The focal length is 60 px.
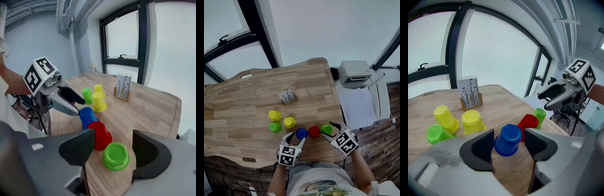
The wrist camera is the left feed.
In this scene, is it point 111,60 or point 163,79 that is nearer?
point 163,79

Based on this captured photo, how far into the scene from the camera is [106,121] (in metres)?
0.260

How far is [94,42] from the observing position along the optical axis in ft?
3.496

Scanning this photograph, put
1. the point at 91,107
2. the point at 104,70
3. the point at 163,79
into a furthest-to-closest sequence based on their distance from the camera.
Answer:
the point at 104,70
the point at 163,79
the point at 91,107

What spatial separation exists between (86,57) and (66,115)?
142.2cm

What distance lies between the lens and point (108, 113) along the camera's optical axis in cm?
29.2

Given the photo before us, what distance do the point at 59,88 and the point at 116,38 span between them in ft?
4.151

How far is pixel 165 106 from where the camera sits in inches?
9.14

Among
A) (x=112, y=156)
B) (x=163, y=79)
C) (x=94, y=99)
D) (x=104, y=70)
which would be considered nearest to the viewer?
(x=112, y=156)

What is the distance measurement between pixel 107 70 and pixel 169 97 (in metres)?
1.342

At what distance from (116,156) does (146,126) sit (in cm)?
18.7

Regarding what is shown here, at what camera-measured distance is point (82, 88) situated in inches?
23.10

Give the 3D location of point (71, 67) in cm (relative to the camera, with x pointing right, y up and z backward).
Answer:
(-82.4, 88.2, -184.2)

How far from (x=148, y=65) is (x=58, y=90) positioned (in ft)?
3.073

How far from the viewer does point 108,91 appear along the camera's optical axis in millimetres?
463

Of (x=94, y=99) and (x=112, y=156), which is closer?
(x=112, y=156)

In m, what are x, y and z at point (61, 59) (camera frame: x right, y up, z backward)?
(-1.073, 1.072, -1.648)

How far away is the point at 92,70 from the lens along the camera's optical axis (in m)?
1.259

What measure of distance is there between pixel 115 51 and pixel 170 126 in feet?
4.365

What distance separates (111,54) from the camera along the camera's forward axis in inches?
45.91

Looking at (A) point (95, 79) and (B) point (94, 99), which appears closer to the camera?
(B) point (94, 99)

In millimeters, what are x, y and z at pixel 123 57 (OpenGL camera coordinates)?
(390, 690, -923)

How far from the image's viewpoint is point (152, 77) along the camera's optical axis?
0.621 metres
